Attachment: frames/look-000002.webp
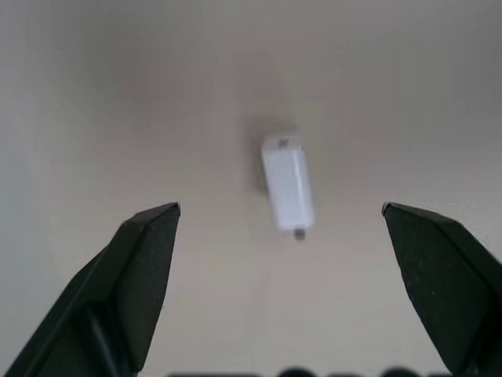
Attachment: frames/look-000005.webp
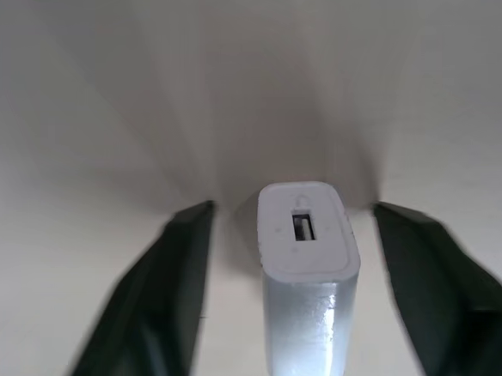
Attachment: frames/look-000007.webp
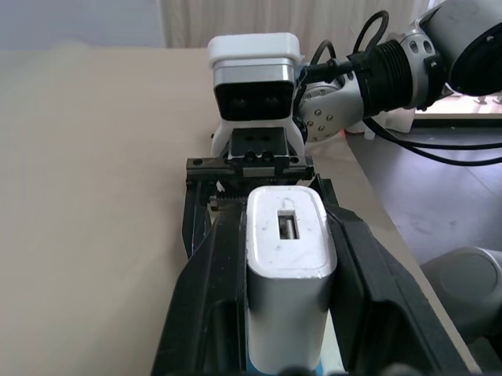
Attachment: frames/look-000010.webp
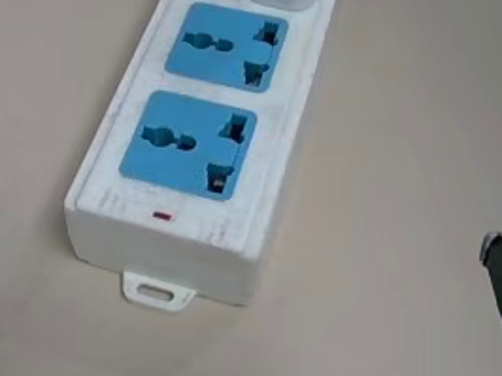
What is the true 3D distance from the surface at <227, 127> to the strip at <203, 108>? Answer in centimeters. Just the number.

0.9

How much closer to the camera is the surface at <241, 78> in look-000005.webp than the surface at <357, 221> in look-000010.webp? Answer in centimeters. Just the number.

16.2

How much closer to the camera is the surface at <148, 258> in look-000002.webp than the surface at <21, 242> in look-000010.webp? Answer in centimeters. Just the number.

15.7

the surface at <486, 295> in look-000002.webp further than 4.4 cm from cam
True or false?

true

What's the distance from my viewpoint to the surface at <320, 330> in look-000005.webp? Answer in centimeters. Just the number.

8.7

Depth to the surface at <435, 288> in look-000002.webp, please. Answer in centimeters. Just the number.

7.6

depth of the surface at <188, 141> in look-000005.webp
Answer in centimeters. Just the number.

9.1

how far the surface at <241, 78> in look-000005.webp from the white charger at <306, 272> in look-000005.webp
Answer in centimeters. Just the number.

4.8

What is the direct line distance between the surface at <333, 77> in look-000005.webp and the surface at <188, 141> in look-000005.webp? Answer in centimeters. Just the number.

4.0

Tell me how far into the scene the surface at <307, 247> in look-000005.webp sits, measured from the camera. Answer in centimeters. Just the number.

8.5

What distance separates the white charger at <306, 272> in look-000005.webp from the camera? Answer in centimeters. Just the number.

8.1

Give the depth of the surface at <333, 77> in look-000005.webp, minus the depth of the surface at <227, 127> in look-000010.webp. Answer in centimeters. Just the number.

-14.0

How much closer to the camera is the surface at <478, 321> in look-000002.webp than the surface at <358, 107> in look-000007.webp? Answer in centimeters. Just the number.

21.0

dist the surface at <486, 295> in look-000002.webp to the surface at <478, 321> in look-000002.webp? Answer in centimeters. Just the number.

0.6

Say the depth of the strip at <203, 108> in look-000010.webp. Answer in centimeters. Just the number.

22.2

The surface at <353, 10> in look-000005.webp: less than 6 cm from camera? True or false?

false

